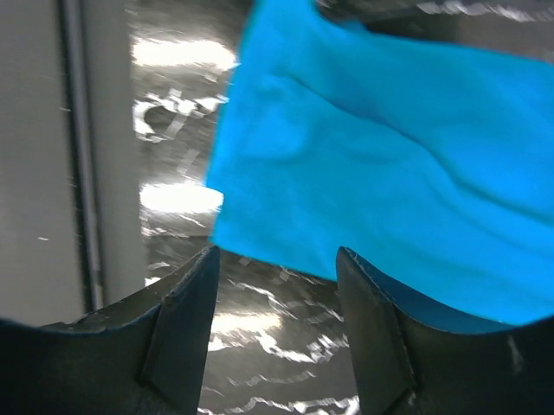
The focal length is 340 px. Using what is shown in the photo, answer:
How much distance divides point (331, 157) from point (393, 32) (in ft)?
0.281

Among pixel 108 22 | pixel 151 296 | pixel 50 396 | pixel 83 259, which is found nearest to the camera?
pixel 50 396

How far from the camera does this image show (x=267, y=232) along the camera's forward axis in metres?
0.211

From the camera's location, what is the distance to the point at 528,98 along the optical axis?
20.4 cm

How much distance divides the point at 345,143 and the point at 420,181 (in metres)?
0.054

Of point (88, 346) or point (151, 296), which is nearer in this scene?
point (88, 346)

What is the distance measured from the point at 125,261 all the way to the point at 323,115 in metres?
0.159

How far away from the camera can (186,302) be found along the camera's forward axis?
0.098 metres

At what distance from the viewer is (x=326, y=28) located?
193 mm

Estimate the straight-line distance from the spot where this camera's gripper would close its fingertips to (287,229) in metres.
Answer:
0.064

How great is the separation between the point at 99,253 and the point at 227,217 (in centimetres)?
9.1

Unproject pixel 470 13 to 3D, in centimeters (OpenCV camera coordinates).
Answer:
(11.7, -12.2, 20.7)

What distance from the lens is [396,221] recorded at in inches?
8.51

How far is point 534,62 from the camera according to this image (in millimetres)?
206

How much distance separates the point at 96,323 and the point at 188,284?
34 mm

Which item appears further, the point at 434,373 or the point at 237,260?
the point at 237,260

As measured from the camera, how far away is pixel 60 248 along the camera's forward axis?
218mm

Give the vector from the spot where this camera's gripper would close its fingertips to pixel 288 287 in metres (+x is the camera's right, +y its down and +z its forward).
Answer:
(0.007, 0.032, 0.080)

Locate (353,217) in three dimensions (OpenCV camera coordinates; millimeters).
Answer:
(46, 4, 214)

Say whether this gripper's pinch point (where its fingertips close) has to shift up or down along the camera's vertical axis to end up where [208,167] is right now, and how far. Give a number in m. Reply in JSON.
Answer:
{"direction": "up", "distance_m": 0.047}

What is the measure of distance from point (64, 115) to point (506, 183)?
27.9 centimetres

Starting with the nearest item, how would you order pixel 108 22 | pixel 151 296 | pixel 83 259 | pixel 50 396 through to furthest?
pixel 50 396 < pixel 151 296 < pixel 108 22 < pixel 83 259

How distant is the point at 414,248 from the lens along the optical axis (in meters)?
0.219

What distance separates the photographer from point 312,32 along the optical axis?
194 mm

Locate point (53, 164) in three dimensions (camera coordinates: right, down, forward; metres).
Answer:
(-0.142, -0.029, 0.210)

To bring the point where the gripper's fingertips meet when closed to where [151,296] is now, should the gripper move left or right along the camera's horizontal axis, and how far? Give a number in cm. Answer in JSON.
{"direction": "left", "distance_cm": 3.3}

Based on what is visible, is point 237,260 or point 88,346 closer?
point 88,346
